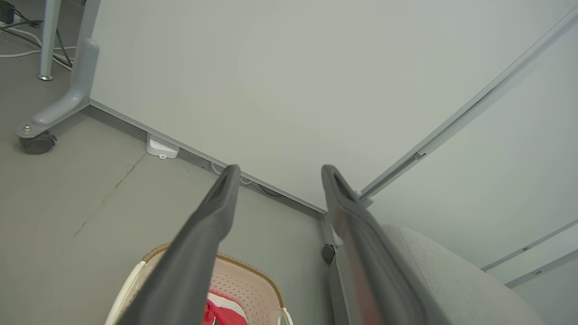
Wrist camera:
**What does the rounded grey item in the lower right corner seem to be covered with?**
It seems to be covered with grey fabric.

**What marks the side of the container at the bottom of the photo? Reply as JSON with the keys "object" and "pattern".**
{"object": "container", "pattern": "small dots or holes"}

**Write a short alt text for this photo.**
Gripper above a basket near white boards

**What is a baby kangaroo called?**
A joey

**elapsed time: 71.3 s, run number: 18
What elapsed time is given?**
71.3 s

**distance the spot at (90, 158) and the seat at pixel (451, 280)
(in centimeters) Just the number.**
96.5

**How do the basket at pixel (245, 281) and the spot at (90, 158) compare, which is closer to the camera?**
basket at pixel (245, 281)

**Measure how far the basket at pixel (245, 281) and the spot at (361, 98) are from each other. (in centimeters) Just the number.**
56.4

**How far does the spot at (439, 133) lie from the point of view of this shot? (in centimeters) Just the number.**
73.3

